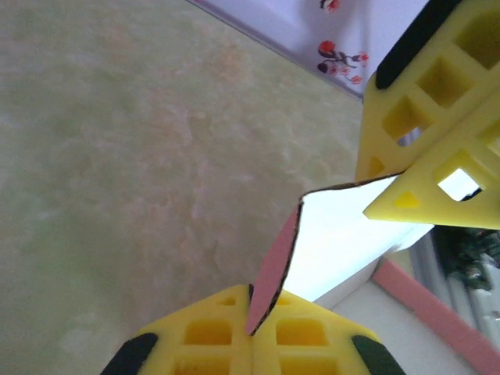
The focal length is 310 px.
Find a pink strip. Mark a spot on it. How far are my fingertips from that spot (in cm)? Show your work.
Where the fingertips would meet: pixel (253, 283), depth ≈ 9.5 cm
Pink strip: pixel (466, 340), depth ≈ 24.2 cm
Forward = object depth - fingertip depth = 24.2 - 9.5 = 14.7 cm
Right of the fingertips ≈ 17.1 cm
Down from the fingertips ≈ 9.2 cm
Distance = sqrt(forward^2 + right^2 + down^2) = sqrt(14.7^2 + 17.1^2 + 9.2^2) = 24.4 cm
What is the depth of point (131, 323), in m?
0.194
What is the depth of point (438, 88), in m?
0.077
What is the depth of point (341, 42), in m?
0.606
